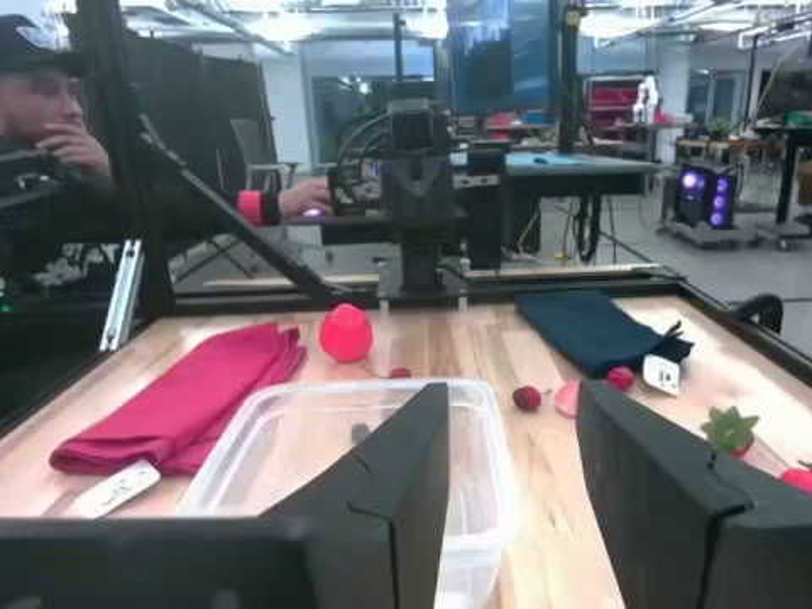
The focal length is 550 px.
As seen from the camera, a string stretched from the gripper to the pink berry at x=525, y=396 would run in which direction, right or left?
right
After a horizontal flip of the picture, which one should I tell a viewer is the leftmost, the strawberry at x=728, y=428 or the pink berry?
the strawberry
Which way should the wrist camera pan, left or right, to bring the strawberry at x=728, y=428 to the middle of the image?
right
